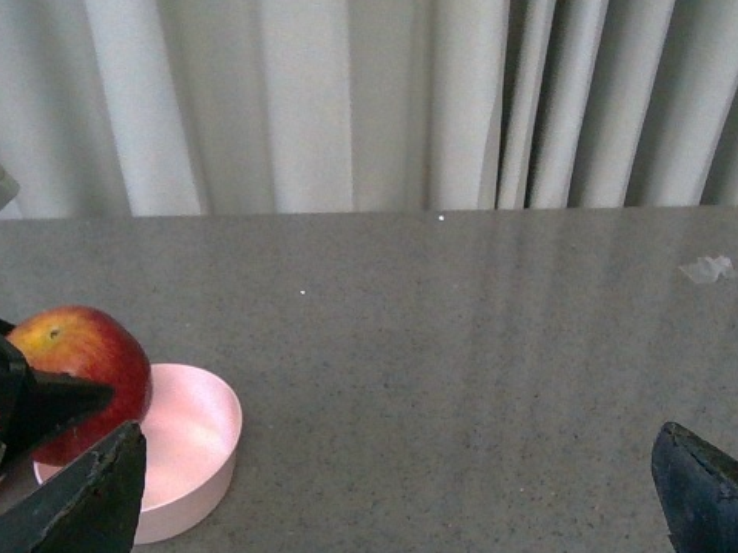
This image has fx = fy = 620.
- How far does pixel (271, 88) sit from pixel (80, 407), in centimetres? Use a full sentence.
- From pixel (80, 407) to pixel (271, 88) it is 44.4 centimetres.
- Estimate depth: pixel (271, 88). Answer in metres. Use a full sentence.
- The estimated depth of pixel (271, 88) from the camera is 0.653 metres.
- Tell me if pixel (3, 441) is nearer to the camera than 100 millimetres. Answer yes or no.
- no
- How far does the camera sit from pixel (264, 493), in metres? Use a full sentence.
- Pixel (264, 493) appears at a camera distance of 0.368 metres.
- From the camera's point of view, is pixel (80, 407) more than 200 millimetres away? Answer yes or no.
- yes
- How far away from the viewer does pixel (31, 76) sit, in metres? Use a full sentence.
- Seen from the camera, pixel (31, 76) lies at a depth of 0.638 metres.
